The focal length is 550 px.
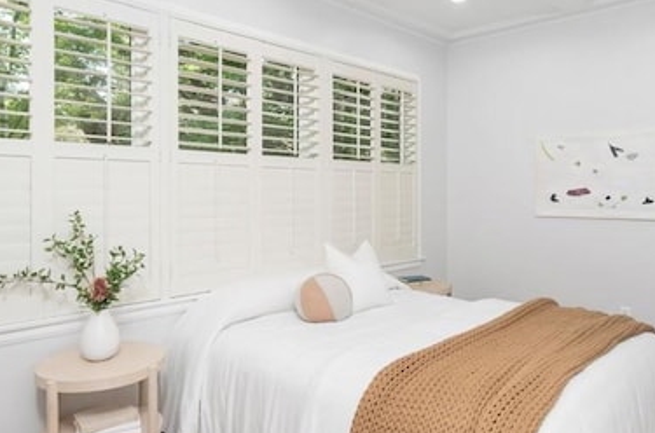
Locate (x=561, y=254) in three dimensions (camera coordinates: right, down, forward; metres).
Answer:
(1.87, 0.30, 4.24)

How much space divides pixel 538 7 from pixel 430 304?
247cm

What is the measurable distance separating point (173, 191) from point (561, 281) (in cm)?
303

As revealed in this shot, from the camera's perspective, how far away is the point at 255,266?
3.45m

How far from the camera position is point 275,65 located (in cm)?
352

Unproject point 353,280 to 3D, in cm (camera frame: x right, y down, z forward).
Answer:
(16, 37, 324)

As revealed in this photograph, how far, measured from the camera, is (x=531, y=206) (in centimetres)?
440

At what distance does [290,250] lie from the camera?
3653 mm

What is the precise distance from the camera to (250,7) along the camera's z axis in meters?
3.40

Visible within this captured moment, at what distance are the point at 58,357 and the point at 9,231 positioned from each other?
592 mm

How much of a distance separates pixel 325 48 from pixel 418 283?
191 cm

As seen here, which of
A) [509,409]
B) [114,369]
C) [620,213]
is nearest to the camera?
[509,409]

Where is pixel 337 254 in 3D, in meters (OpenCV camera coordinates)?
(0.07, 0.23, 3.42)

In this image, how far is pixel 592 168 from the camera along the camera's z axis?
402 cm

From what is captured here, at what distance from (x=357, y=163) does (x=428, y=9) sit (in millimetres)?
1342

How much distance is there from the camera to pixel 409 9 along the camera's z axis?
13.6ft

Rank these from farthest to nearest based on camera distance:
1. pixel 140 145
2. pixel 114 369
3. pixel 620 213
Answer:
pixel 620 213
pixel 140 145
pixel 114 369

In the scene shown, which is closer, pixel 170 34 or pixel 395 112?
pixel 170 34

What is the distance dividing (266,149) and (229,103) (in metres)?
0.38

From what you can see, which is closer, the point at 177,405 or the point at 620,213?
the point at 177,405

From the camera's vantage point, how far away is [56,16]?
8.57ft

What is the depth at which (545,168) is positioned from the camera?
4.28m

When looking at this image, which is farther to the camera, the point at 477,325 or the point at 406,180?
the point at 406,180
